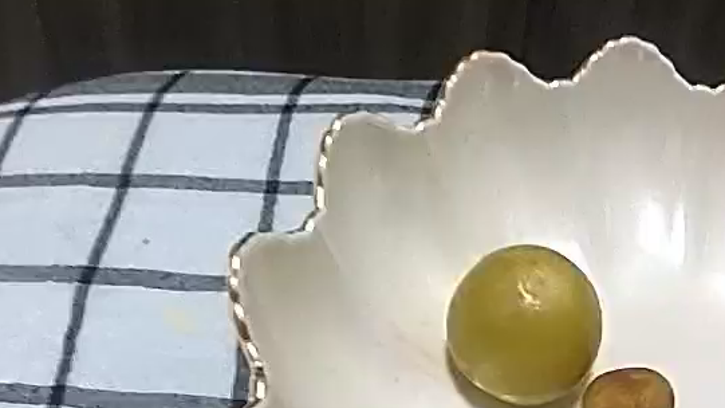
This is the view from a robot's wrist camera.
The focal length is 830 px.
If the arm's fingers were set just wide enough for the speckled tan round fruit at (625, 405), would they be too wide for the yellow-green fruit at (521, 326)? no
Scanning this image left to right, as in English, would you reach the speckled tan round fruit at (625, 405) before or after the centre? after
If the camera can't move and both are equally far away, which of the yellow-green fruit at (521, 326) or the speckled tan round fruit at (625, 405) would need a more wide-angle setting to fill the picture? the yellow-green fruit
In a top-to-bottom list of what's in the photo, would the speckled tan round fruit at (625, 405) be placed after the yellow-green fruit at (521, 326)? yes
